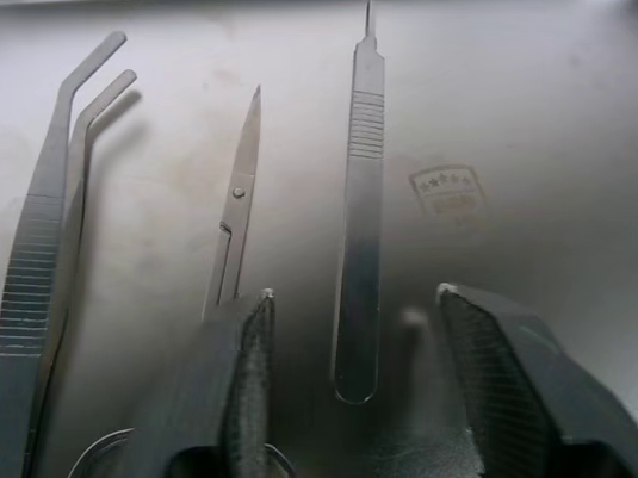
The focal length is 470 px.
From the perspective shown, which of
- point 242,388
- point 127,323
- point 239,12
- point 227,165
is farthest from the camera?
point 239,12

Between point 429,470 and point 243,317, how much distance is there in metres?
0.052

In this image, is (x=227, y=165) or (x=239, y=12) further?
(x=239, y=12)

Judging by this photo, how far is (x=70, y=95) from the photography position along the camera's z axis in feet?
0.414

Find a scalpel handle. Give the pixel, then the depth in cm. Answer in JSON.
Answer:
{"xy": [358, 194], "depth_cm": 12.6}

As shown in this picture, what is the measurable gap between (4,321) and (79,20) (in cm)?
8.9

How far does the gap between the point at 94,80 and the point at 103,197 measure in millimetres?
37

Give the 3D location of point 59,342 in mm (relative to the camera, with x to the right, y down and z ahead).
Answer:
(-56, 22, 98)

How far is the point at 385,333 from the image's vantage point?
10.9 centimetres

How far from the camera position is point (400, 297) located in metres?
0.114

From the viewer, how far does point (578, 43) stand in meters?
0.165

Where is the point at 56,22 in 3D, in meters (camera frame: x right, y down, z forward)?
(-0.075, -0.062, 0.134)

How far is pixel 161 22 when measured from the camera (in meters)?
0.142

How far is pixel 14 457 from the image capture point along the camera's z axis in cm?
8.6

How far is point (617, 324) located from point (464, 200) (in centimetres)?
4.9

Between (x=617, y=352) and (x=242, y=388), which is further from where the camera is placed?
(x=617, y=352)

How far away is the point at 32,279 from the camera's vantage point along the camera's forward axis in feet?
0.338

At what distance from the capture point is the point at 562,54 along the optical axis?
0.529 ft
